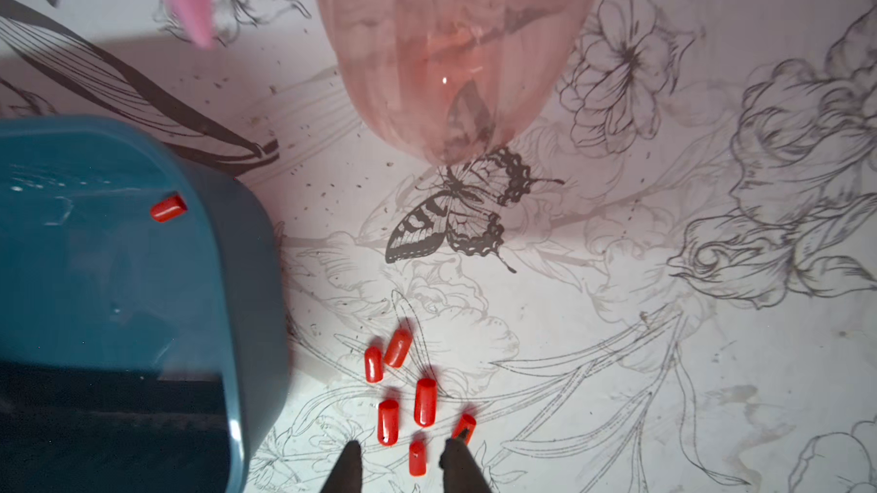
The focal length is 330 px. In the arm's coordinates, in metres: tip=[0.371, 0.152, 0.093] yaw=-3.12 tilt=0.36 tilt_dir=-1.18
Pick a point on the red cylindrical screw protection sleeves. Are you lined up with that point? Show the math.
Red cylindrical screw protection sleeves: at (424, 402)
Where the gripper would land: (427, 352)
Error right in the image ≈ 0.000 m
Error up in the image ≈ -0.022 m
Image right, in the arm's axes = (cos(yaw), sin(yaw)) = (cos(-3.12), sin(-3.12)) = (-1.000, -0.022)
Image up, in the arm's axes = (-sin(yaw), cos(yaw)) = (0.022, -1.000)
Move = error right · image right + error up · image up = 0.000 · (-1.000, -0.022) + (-0.022) · (0.022, -1.000) = (0.000, 0.022) m
New position = tip + move = (0.371, 0.152) + (0.000, 0.022) = (0.371, 0.174) m
Distance to move = √(0.000² + 0.022²) = 0.022 m
Lined up (within 0.02 m)? 0.022 ≥ 0.02, so no
